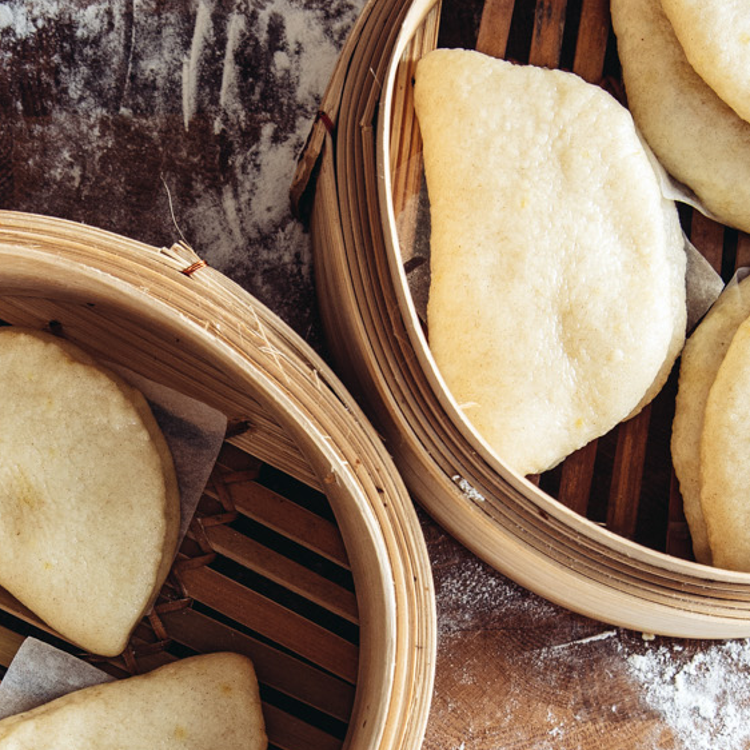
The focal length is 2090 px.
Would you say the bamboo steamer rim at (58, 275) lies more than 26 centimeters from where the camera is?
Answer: yes
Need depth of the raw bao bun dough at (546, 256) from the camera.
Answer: 49.6 centimeters
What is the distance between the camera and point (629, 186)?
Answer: 49.9 centimeters
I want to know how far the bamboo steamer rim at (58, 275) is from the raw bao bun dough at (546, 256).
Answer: 11.6 centimeters
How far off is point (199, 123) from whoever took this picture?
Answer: 54.3 centimeters
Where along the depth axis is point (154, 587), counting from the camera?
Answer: 51.6 centimeters
